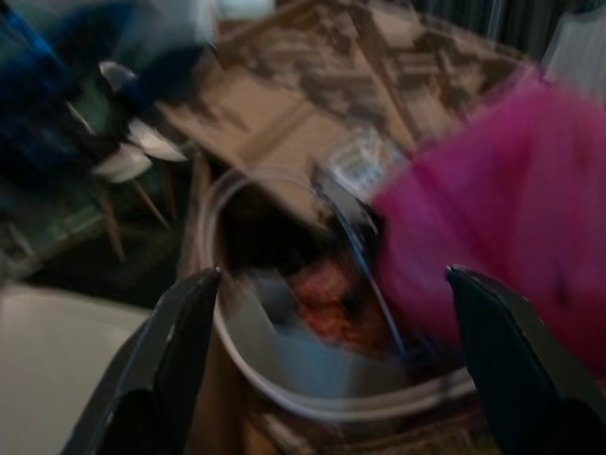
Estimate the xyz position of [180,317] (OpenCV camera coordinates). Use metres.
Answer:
(-0.025, 0.019, 0.079)

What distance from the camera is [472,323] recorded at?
9.5 centimetres

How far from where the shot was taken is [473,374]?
9.4 centimetres

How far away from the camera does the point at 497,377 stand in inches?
3.29

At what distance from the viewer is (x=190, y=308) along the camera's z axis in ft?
0.272

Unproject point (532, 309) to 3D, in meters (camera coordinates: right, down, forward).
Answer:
(0.048, 0.018, 0.079)

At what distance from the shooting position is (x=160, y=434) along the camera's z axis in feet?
0.235

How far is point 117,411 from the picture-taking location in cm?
6.2

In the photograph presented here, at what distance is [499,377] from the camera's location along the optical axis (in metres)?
0.083

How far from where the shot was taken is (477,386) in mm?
92

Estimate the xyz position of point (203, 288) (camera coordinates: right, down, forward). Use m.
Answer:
(-0.024, 0.016, 0.093)

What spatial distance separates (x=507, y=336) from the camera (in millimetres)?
78
